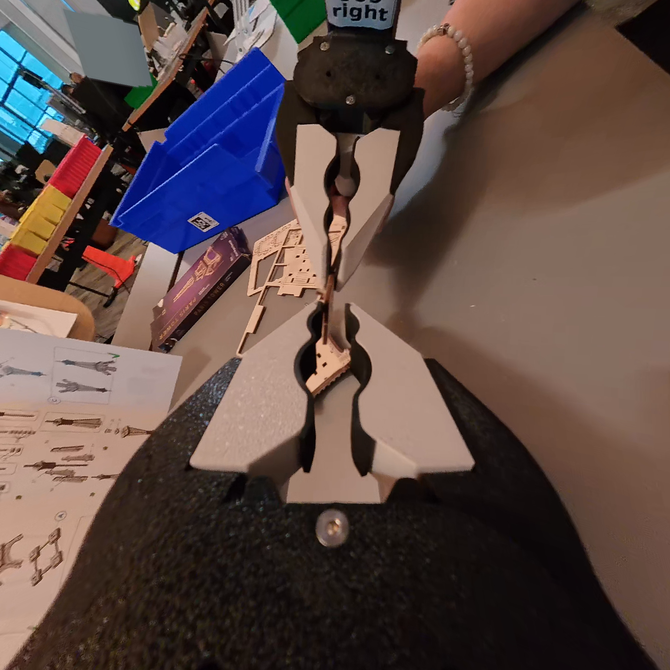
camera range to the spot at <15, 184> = 165.4 centimeters.
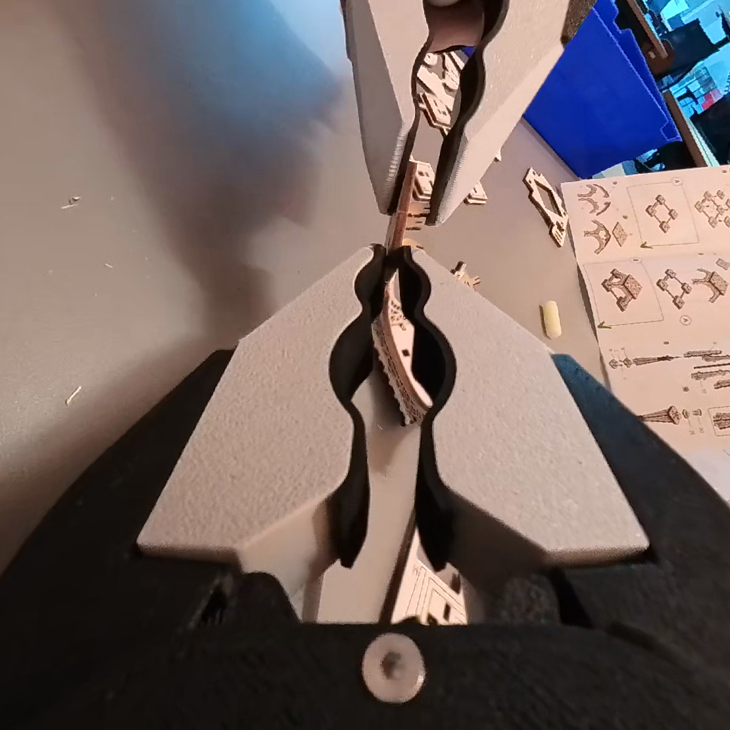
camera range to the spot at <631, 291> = 41.9 centimeters.
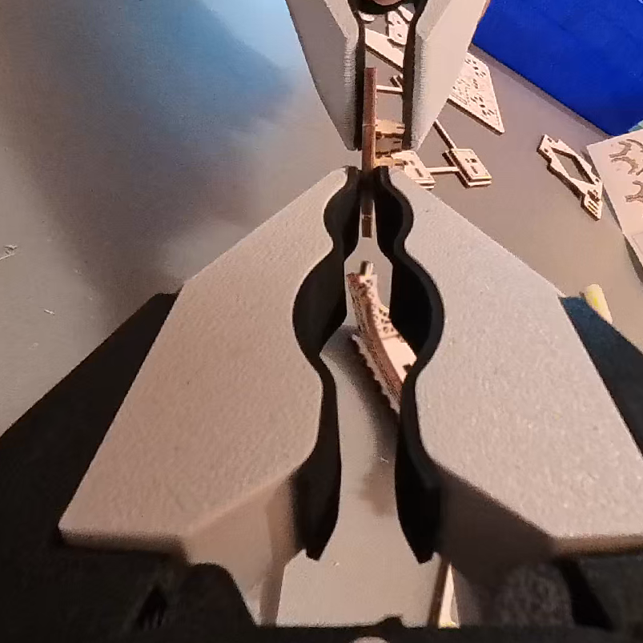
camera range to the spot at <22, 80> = 21.4 centimeters.
